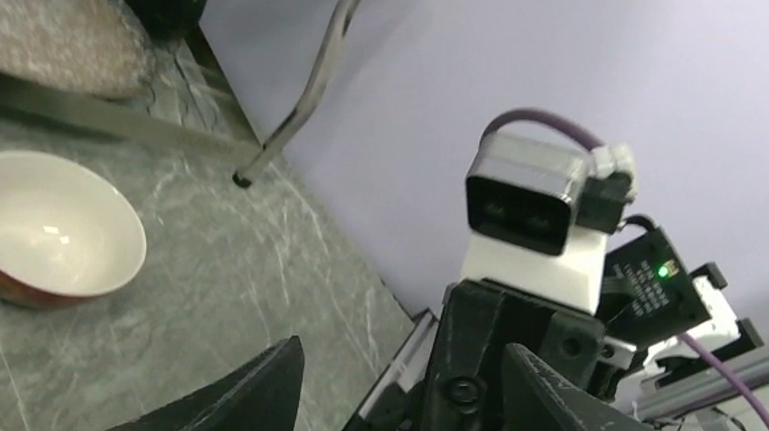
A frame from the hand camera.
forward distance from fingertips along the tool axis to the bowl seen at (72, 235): 204mm
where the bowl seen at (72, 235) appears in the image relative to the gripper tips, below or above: above
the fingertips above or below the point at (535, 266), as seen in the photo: below
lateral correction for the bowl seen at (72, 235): left
